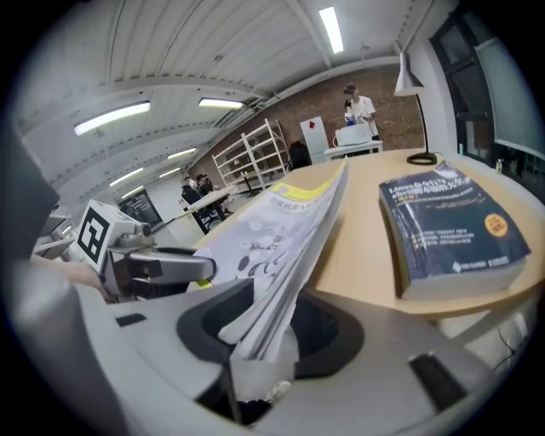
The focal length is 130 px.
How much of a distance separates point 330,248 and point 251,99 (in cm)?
450.9

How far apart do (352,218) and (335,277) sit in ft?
0.470

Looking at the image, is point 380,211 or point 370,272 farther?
point 380,211

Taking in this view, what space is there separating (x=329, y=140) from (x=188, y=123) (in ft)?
13.605

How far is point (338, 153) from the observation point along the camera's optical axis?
1539 millimetres

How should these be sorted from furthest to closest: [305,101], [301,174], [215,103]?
[305,101]
[215,103]
[301,174]

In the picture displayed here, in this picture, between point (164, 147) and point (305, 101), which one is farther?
point (164, 147)

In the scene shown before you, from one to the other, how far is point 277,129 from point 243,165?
5.969 feet

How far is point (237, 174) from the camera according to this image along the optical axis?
509.7 cm

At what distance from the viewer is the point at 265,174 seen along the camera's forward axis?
15.784 ft

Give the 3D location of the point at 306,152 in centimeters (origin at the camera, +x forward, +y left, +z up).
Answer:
(338.1, -99.5, 183.0)

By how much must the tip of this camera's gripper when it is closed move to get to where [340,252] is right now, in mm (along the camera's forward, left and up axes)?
(76, -114, -3)

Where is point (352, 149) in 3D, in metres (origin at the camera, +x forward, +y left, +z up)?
(1.423, -1.072, 0.894)

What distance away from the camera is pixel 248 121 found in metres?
3.877

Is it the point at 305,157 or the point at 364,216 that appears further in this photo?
the point at 305,157

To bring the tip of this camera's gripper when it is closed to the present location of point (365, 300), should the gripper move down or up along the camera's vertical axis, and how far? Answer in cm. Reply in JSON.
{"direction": "down", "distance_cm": 4.0}

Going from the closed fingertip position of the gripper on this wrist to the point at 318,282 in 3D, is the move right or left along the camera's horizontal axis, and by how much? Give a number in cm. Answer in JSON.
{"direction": "right", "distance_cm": 6.9}

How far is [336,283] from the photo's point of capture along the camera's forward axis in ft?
0.468

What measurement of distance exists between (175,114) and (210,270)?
3929 mm

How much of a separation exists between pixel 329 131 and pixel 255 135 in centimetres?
237.2

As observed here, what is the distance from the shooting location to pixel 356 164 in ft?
1.890

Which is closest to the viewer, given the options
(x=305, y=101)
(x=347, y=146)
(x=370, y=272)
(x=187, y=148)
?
(x=370, y=272)

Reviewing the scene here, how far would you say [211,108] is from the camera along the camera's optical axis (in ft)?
8.967

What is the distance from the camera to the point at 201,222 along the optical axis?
1.835 metres

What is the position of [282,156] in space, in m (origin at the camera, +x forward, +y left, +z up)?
(3.989, -0.361, 1.998)

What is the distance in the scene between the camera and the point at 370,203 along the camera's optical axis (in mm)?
257

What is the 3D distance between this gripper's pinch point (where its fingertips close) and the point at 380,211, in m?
0.263
